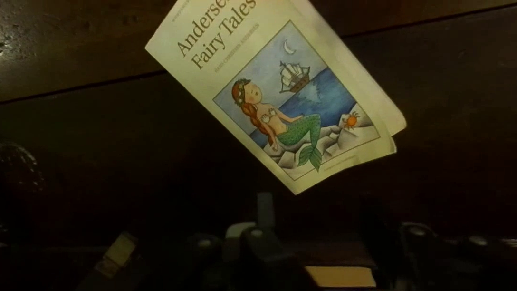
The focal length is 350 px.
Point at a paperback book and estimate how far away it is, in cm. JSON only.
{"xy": [277, 100], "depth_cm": 30.8}
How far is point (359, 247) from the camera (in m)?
0.400
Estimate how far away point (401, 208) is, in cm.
36.2
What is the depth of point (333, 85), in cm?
28.9
